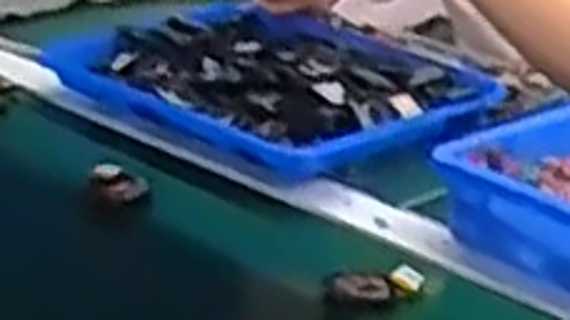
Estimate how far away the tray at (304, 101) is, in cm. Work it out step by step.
Edges: (46, 54), (504, 101)
Physical size ~ 36.3 cm
Size in the image = sqrt((504 - 46)**2 + (101 - 54)**2) = 460 px
Focal length ~ 1500 px
Depth = focal length * physical size / size in the image = 1500 * 36.3 / 460 = 118.4 cm
